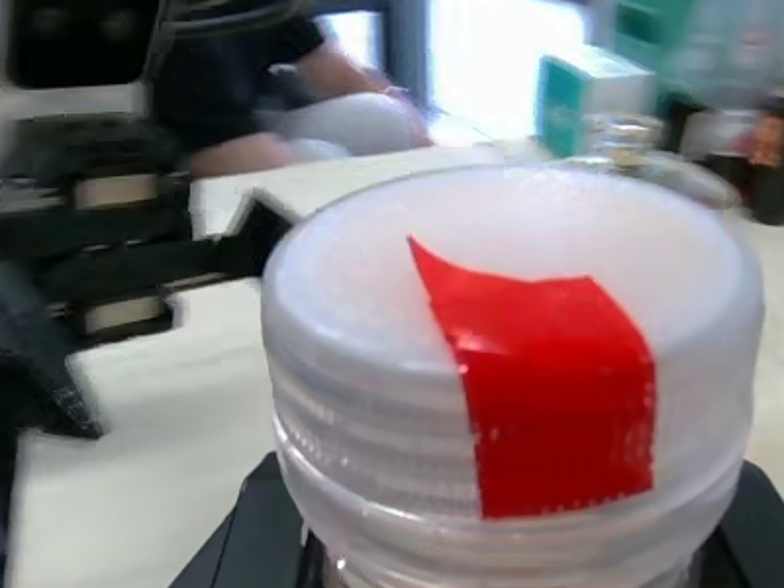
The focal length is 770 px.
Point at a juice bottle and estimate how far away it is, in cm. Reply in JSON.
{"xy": [516, 481], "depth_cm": 5.4}
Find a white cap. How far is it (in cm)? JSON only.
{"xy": [373, 418], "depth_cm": 5.5}
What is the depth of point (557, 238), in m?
0.07
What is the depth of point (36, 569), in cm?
30.1
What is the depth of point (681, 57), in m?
0.54
